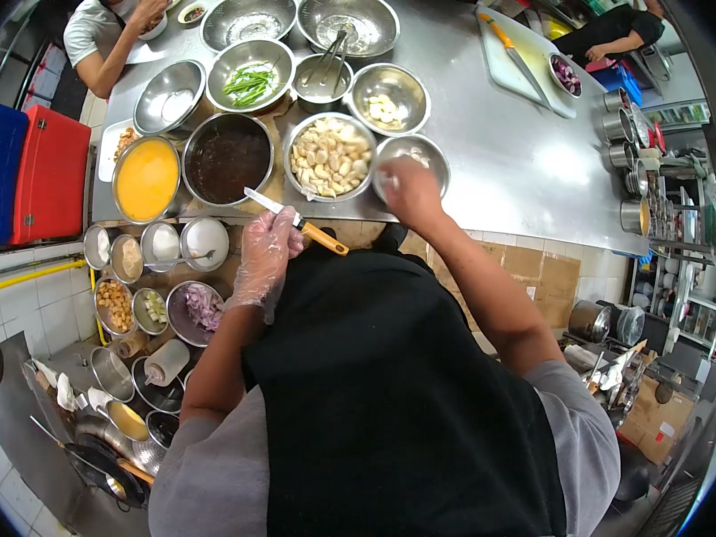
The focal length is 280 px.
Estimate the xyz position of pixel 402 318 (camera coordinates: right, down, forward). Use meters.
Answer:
(0.052, 0.059, 0.318)

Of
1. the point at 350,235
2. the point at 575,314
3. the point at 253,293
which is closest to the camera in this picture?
the point at 253,293

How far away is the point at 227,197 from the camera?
18.63 inches

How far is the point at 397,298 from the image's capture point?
31.8 centimetres

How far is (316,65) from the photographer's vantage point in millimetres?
456

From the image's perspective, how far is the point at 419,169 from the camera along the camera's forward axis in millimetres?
408

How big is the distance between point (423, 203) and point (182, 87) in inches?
21.21

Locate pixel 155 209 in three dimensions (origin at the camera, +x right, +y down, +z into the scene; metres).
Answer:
(-0.389, -0.112, 0.417)

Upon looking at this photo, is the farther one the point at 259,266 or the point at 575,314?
the point at 575,314

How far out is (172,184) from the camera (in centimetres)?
40.9

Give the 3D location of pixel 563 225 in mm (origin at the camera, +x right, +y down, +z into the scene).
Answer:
(672, -136, 707)

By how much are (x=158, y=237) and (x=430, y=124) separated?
0.720 metres

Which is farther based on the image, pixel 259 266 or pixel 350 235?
pixel 350 235

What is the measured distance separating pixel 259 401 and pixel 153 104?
0.597 m

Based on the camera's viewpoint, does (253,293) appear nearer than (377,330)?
No

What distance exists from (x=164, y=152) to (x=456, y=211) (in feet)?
2.210

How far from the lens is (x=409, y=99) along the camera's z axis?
0.510 m

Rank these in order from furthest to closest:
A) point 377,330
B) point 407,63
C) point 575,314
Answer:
point 575,314 → point 407,63 → point 377,330

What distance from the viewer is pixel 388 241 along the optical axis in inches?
56.96

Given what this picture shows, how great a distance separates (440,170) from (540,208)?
38.5cm

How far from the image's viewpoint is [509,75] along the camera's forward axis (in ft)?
1.862

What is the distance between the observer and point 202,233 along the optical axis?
55.0 cm

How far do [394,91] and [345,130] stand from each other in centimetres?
15.3
